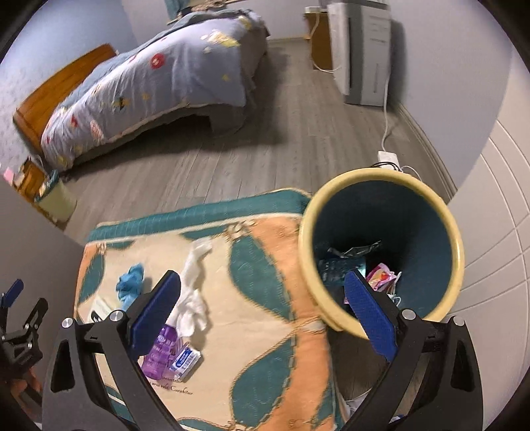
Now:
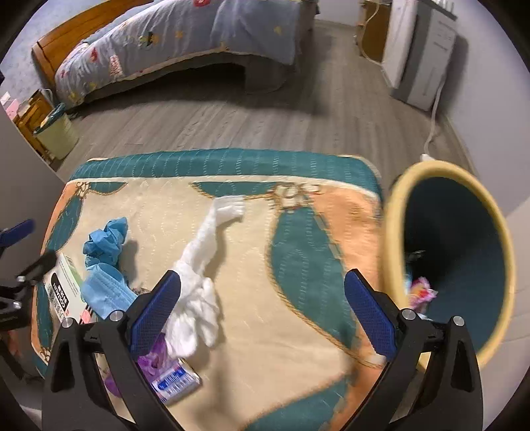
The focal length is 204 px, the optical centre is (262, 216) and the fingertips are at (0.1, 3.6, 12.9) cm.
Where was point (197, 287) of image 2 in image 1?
[189, 294]
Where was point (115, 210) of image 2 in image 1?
[131, 259]
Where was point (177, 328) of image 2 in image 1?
[183, 322]
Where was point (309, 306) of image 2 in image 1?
[257, 296]
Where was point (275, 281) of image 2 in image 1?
[235, 285]
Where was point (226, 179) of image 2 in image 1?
[198, 228]
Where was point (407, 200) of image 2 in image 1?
[318, 213]
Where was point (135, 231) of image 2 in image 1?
[148, 271]
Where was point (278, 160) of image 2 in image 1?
[227, 209]
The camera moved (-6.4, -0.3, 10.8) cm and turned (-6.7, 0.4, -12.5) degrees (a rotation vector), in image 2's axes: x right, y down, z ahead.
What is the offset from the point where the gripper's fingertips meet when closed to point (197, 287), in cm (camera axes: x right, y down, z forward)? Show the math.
Match in image 1: (189, 294)
Lens distortion: too large to triangulate
Estimated depth ≈ 14.3 cm
Right of the camera ≈ -5.0 cm
Down from the camera ≈ 5.3 cm
From the fingertips = (right, down, depth) − fingertips = (-5.0, 5.3, 14.3) − (0.1, 3.6, 12.9) = (-5.1, 1.7, 1.4) cm
Between the fingers? no
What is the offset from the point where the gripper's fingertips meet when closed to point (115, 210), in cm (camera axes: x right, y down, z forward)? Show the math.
Match in image 1: (131, 259)
Lens distortion: too large to triangulate
Estimated depth ≈ 21.4 cm
Right of the camera ≈ -19.0 cm
Down from the camera ≈ -0.9 cm
From the fingertips = (right, down, depth) − fingertips = (-19.0, -0.9, 21.4) − (0.1, 3.6, 12.9) = (-19.1, -4.5, 8.5) cm
Between the fingers? no
